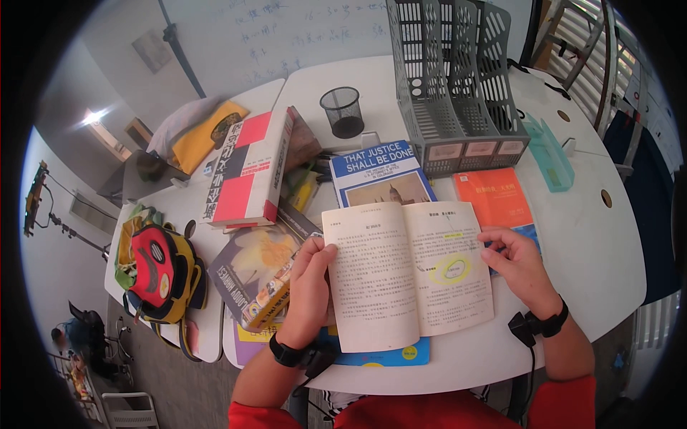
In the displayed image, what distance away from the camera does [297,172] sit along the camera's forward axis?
47.9 centimetres

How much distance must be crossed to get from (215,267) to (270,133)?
293mm

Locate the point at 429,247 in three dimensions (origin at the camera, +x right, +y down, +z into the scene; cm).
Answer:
(11.3, 4.0, 31.6)

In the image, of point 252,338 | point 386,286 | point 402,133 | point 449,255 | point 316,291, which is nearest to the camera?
point 316,291

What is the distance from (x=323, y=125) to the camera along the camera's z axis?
525mm

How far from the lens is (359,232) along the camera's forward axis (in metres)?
0.30

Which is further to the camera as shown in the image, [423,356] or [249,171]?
[249,171]

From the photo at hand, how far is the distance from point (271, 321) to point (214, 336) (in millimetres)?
183

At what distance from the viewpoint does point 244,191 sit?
1.181 feet

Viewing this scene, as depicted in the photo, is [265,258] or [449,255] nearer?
[449,255]

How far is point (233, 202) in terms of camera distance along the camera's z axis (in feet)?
1.17

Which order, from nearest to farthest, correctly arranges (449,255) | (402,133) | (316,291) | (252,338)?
(316,291) → (449,255) → (252,338) → (402,133)

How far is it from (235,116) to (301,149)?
292 mm

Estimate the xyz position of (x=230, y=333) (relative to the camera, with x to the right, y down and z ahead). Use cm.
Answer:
(-25.8, 23.5, 36.1)

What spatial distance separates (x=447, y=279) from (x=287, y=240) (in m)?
0.26

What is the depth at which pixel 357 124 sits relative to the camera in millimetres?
497

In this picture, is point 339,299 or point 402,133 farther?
point 402,133

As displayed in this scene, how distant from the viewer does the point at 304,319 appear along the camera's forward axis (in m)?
0.25

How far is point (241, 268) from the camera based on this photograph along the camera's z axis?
0.34m

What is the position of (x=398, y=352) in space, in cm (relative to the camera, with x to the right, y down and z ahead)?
(6.9, 20.6, 29.5)

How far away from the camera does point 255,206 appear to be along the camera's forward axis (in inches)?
13.40

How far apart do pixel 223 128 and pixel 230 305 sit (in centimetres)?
47.0

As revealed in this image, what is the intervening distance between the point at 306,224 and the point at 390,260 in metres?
0.15
